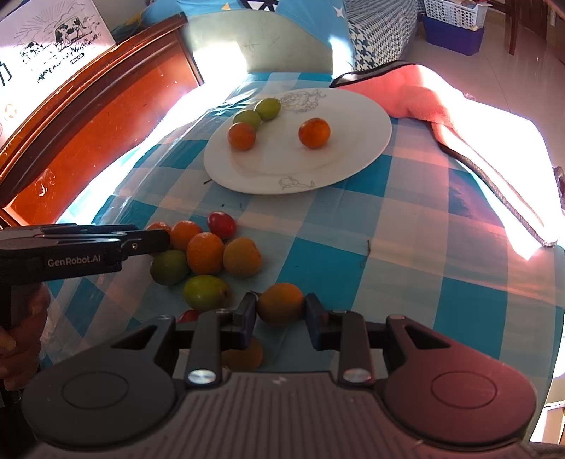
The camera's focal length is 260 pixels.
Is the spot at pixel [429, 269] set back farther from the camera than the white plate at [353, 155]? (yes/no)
No
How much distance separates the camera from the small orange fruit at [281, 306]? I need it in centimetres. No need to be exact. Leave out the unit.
13
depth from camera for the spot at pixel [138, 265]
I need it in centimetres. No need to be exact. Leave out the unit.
23
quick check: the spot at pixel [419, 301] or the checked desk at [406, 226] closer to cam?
spot at pixel [419, 301]
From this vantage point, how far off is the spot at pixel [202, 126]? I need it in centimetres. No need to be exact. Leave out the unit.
36
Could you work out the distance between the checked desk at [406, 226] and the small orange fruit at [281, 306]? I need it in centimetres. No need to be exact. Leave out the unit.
12
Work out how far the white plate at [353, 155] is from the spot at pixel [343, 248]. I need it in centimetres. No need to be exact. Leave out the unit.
9
